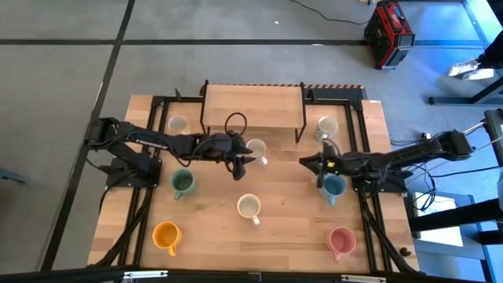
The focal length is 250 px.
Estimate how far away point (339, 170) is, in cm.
87.4
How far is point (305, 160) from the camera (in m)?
0.945
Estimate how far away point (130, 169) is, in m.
0.900
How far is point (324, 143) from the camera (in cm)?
94.7
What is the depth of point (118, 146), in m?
0.774
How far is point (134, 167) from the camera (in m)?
0.893
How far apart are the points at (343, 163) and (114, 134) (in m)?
0.746
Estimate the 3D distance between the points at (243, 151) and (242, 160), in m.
0.069
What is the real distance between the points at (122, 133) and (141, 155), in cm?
25.2
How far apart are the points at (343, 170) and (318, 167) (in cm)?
8.5
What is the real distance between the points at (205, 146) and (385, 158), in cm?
58.9
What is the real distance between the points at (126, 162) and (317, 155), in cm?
67.7
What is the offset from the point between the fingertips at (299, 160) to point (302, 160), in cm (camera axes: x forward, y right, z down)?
0.1, 1.2, 0.0
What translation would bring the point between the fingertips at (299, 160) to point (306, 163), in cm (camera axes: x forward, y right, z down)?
-2.5, 2.1, 1.0
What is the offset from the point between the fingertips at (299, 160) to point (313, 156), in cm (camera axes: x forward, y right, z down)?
-1.6, 4.9, -1.6
